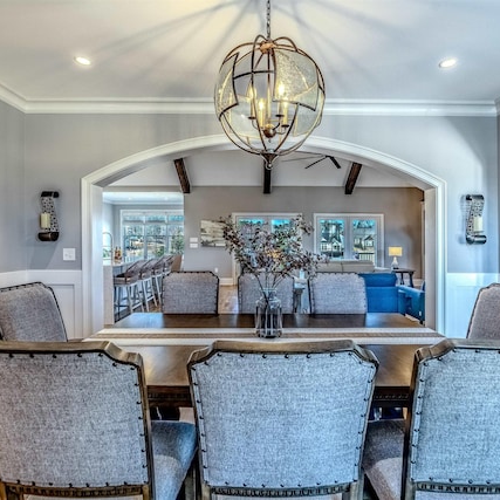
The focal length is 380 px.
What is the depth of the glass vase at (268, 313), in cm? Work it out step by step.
Edge pixels: (268, 290), (268, 338)
Actual span ~ 27.9 cm
Apparent span = 338 - 290 = 48 px
Distance from the camera = focal length * actual span / apparent span = 380 * 27.9 / 48 = 220.9 cm
